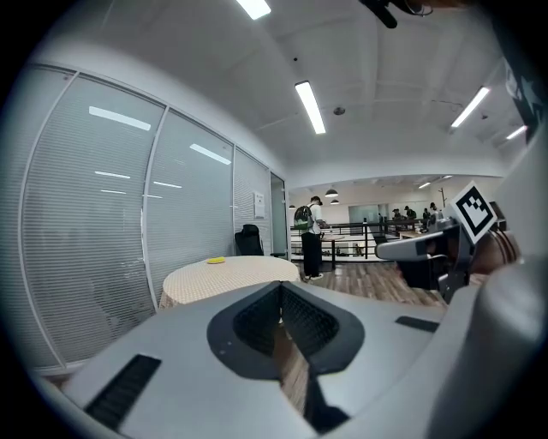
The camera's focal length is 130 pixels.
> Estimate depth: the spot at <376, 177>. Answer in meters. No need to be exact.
2.6m
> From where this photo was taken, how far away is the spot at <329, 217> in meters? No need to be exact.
4.8m
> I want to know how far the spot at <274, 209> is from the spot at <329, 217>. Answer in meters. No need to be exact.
2.8m
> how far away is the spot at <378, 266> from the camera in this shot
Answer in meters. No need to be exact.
2.4m
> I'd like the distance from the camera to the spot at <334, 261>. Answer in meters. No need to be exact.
2.7m
